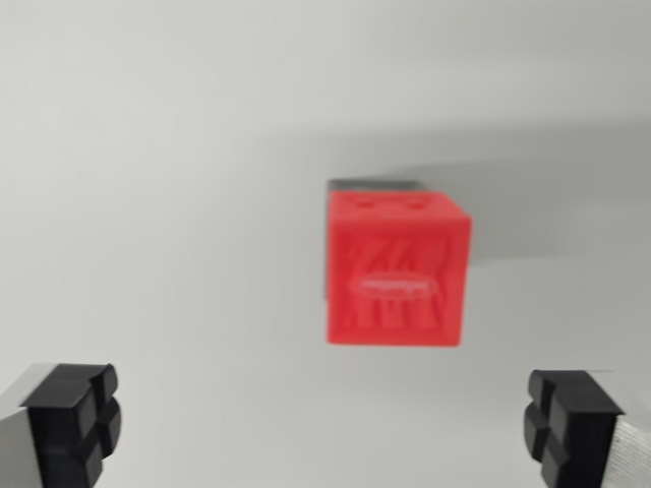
The image puts the point at <466, 383> at a depth of 34.1 centimeters.
Ranking the point at <351, 52> and the point at <399, 239> by depth, the farther comes out as the point at <351, 52>.
In the comparison between the point at <485, 41> and the point at <512, 317>, the closer to the camera is the point at <485, 41>.
The estimated distance from the point at <512, 317> to the point at <478, 174> is 9.5 centimeters.
Along the camera's viewing axis, the point at <478, 174> is 30.0 centimeters out.
From where the picture was taken, the point at <292, 175> is about 30.0 centimeters away.
A straight line from the point at <399, 239> to the point at <485, 41> would be 14.4 centimeters long.
